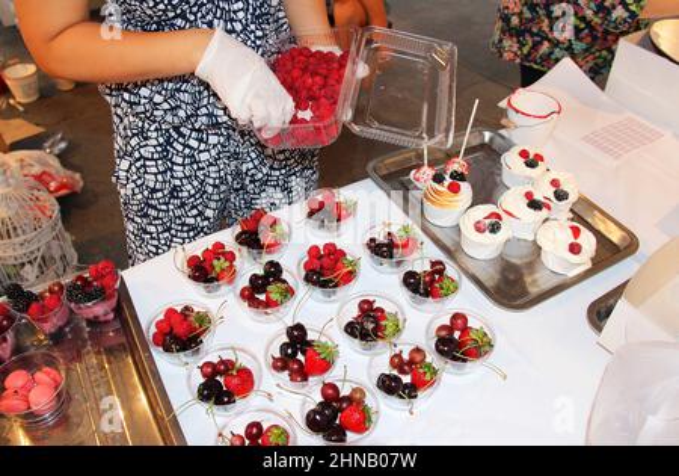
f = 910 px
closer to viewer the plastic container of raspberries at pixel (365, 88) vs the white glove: white glove
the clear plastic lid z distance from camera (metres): 1.32
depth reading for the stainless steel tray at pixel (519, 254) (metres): 1.28
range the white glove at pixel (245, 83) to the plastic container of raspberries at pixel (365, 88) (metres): 0.29
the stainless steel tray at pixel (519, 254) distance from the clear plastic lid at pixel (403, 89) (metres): 0.29
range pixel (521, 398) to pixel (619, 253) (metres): 0.29
